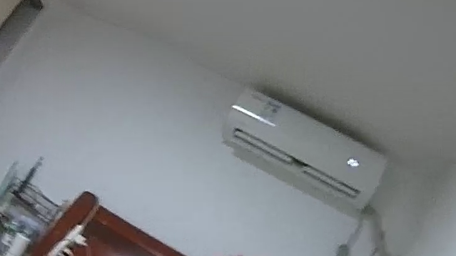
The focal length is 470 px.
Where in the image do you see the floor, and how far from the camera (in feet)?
No floor in view, so I can't say.

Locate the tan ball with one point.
I don't see a tan ball.

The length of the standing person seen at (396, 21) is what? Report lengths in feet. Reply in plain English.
I can't find the standing person in this picture.

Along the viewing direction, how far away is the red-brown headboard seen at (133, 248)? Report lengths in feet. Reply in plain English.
That's 7.1ft.

